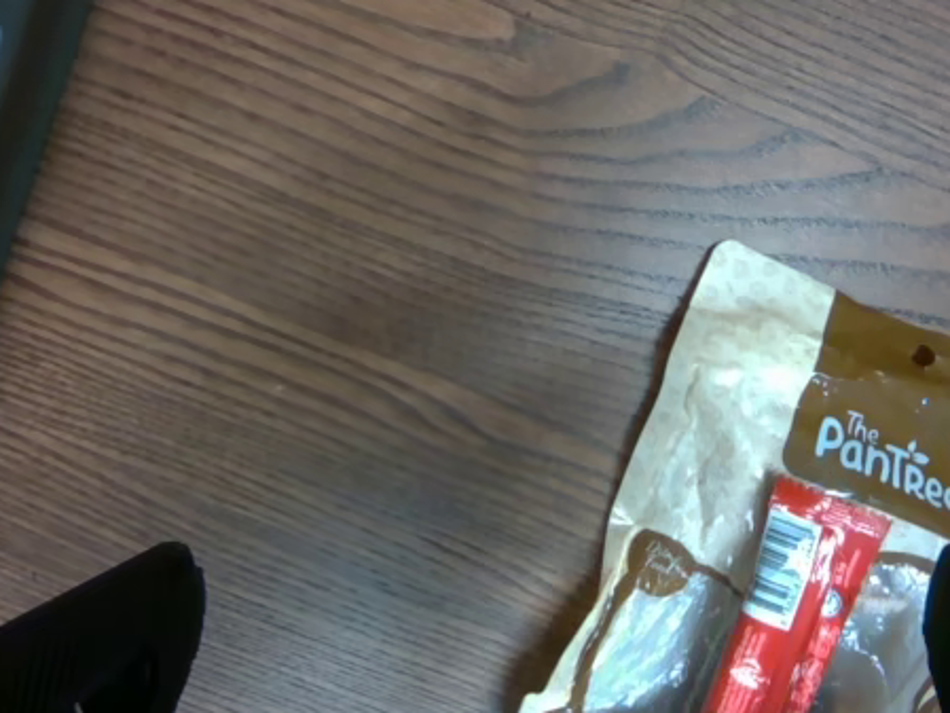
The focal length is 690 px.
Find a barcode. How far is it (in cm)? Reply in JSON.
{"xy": [790, 532], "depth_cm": 21.0}
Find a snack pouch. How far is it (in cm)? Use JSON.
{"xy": [817, 392], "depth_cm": 21.9}
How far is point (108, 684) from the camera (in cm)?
7.7
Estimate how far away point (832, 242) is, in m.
0.234
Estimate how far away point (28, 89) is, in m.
0.204
